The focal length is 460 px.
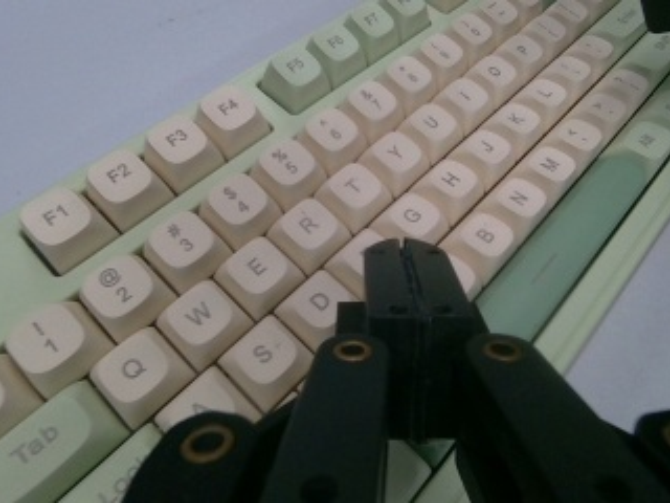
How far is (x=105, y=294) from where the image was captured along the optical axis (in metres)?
0.114

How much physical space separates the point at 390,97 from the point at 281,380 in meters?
0.098

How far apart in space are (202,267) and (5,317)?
0.050m

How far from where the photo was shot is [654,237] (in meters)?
0.140

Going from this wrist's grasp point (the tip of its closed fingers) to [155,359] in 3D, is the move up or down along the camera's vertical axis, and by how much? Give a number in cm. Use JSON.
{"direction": "down", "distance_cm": 1.8}

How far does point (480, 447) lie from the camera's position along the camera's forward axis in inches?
2.56

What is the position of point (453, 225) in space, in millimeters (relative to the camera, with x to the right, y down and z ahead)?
(36, -8, 138)

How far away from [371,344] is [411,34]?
5.82 inches

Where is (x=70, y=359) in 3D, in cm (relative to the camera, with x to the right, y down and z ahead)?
(-6.1, 2.5, 10.7)

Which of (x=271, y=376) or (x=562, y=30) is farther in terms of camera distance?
(x=562, y=30)

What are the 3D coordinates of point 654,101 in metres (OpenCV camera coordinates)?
(0.120, -0.056, 0.164)

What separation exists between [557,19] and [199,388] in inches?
7.58

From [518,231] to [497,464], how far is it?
86 millimetres

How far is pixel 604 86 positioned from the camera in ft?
0.543

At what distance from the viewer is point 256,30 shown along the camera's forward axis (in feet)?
0.738

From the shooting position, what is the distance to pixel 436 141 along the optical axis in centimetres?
14.7

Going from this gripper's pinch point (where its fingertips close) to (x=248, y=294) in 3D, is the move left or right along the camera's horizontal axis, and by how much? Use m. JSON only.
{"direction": "left", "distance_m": 0.037}

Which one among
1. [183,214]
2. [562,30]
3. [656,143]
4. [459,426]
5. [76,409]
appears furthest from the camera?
[562,30]

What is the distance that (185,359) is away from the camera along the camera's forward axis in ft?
0.373

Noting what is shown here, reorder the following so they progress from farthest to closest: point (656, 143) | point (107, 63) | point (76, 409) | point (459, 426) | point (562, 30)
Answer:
point (107, 63) > point (562, 30) > point (656, 143) > point (76, 409) > point (459, 426)

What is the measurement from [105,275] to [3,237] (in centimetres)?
3.7

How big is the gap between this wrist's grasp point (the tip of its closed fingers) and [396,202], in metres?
0.034

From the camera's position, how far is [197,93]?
20.1cm

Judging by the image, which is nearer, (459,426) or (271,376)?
(459,426)

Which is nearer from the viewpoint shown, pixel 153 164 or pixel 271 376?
pixel 271 376

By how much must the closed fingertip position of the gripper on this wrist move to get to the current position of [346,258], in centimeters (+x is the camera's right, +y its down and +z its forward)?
(-1.1, -0.6, 1.2)

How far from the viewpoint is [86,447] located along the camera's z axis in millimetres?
100
